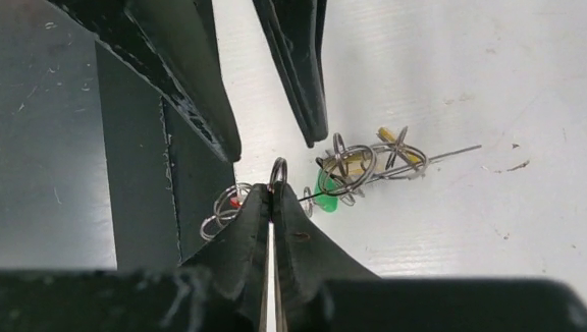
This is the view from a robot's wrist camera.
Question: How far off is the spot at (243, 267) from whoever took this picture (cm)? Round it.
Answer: 8 centimetres

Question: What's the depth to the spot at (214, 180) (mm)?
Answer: 398 millimetres

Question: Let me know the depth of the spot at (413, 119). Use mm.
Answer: 363 millimetres

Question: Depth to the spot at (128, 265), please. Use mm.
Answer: 414 millimetres

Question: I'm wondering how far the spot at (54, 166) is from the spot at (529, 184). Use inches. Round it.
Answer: 17 inches

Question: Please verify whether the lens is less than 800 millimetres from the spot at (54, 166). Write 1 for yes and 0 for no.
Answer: 1

